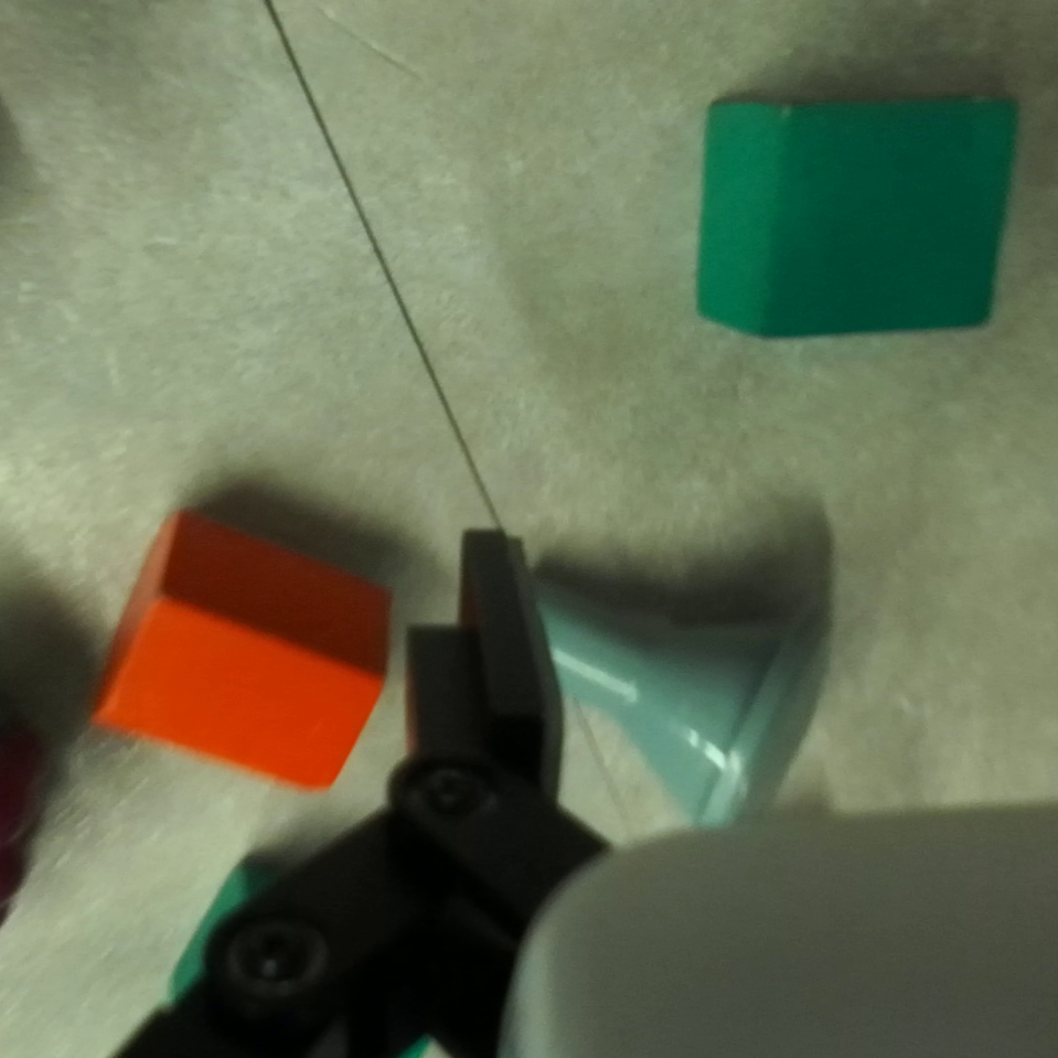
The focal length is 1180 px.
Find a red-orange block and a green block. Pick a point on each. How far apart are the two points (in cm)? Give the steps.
Red-orange block: at (246, 671), depth ≈ 18.8 cm
Green block: at (856, 186), depth ≈ 18.7 cm
Offset across the image ≈ 12.4 cm
Depth offset = 18.8 − 18.7 = 0.1 cm
Distance = √(offset across the image² + depth offset²) = √(12.4² + 0.1²) = 12.4 cm
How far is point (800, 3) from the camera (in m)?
0.203
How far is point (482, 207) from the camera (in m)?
0.206
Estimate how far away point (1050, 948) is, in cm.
7.1
